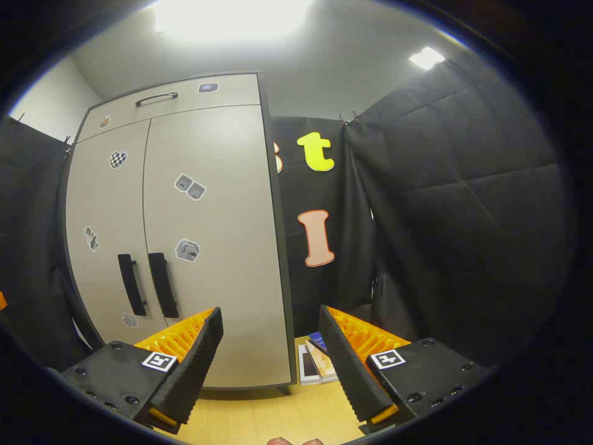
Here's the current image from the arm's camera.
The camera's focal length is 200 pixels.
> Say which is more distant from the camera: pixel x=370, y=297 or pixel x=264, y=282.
pixel x=370, y=297
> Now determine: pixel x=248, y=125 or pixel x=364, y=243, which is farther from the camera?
pixel x=364, y=243
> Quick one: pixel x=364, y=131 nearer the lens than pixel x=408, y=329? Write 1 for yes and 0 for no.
0
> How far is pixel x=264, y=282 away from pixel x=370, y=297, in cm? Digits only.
88.2
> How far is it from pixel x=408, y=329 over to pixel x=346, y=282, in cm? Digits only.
48.1
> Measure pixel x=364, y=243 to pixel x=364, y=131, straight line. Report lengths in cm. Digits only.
73.1
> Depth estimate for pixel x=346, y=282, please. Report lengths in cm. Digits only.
105.3
